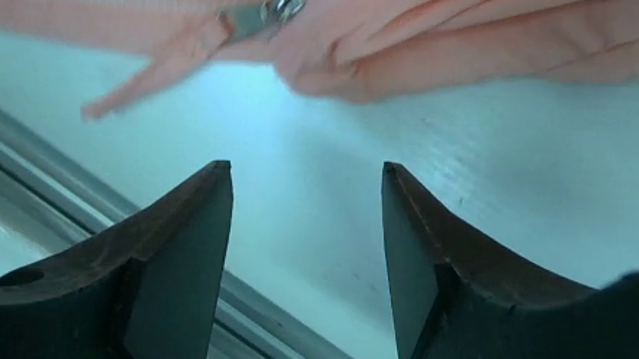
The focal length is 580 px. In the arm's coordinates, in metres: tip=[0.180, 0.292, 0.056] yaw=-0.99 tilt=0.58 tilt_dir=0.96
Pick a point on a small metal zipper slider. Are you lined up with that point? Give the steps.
Small metal zipper slider: pixel (247, 19)
Spot straight below the gripper: (339, 119)
Error right in the picture ≈ -0.028 m
Error up in the picture ≈ 0.033 m
Picture right, in the arm's axes = (cos(yaw), sin(yaw)) = (cos(-0.99), sin(-0.99)) = (0.549, -0.836)
Picture up, in the arm's axes = (-sin(yaw), cos(yaw)) = (0.836, 0.549)
Move = error right · picture right + error up · picture up = -0.028 · (0.549, -0.836) + 0.033 · (0.836, 0.549) = (0.012, 0.042) m
New position = tip + move = (0.180, 0.292) + (0.012, 0.042) = (0.192, 0.334) m
Length of the move = √(0.012² + 0.042²) = 0.044 m
Lined up (within 0.02 m)? 0.044 ≥ 0.02, so no
